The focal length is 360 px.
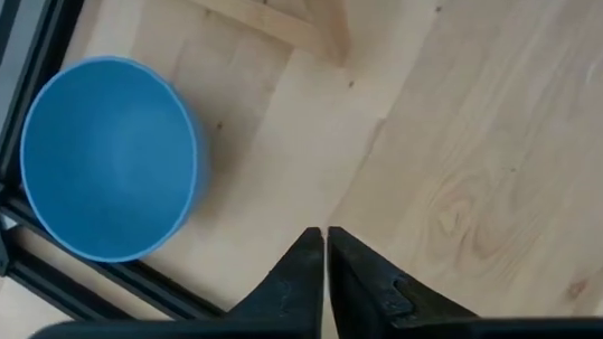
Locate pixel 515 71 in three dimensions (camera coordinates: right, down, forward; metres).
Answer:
(0.158, -0.073, 0.270)

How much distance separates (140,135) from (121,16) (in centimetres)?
11.3

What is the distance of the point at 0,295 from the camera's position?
1.238 ft

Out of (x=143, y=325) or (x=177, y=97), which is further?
(x=177, y=97)

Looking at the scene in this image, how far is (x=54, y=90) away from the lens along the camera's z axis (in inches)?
10.62

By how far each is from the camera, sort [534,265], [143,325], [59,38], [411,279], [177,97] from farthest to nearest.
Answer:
1. [59,38]
2. [534,265]
3. [177,97]
4. [411,279]
5. [143,325]

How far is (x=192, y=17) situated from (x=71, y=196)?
0.607 feet

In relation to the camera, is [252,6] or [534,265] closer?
[534,265]

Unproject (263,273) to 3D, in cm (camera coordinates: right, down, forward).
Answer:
(-3.3, 9.0, 31.2)

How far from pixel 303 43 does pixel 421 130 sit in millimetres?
116

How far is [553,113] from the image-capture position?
0.265 metres

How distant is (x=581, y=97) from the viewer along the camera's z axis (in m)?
0.262

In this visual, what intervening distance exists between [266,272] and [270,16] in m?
0.215

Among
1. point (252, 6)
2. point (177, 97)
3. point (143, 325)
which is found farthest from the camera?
point (252, 6)

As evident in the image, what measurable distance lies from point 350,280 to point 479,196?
23.5cm

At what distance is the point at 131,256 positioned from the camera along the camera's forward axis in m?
0.256

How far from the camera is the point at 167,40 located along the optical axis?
12.74 inches

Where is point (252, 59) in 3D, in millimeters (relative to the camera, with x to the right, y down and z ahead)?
(-42, -93, 308)

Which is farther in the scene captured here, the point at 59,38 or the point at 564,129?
the point at 59,38

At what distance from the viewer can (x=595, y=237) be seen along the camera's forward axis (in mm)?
262

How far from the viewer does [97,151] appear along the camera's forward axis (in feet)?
1.045

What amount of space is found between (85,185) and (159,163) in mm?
65

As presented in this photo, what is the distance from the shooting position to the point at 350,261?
0.259ft
